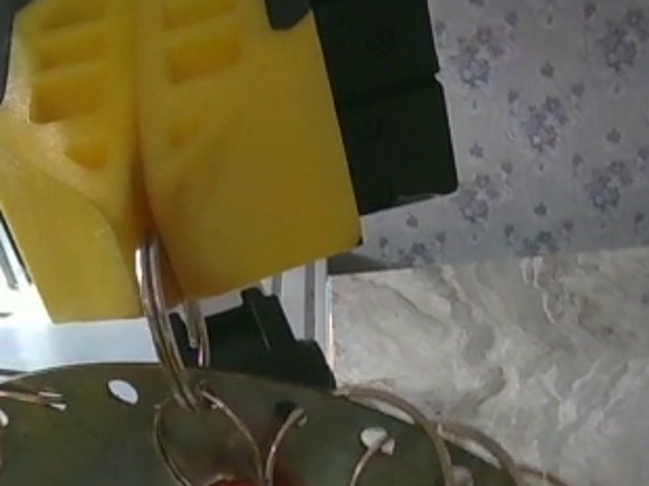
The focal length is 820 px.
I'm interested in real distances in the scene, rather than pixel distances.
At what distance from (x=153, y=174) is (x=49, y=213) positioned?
17 mm

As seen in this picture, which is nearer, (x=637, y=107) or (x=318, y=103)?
(x=318, y=103)

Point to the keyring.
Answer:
[49,405]

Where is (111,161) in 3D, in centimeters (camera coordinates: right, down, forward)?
(-2.6, -1.0, 9.8)

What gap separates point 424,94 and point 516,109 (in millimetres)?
565

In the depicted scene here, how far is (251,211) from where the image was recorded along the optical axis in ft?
0.334

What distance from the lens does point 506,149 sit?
2.387 feet

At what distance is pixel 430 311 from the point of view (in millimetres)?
662

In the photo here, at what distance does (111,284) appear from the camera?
100 millimetres

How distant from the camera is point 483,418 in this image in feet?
1.812

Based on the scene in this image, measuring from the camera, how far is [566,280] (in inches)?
26.75

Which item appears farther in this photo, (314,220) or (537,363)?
(537,363)

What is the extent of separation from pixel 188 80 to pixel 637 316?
585mm

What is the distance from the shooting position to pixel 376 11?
0.164m

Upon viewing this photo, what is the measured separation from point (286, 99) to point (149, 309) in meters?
0.032

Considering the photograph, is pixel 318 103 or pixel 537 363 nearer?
pixel 318 103

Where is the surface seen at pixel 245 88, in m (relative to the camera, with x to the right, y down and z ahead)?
(-0.010, -0.019, 0.104)

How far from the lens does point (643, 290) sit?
25.86 inches
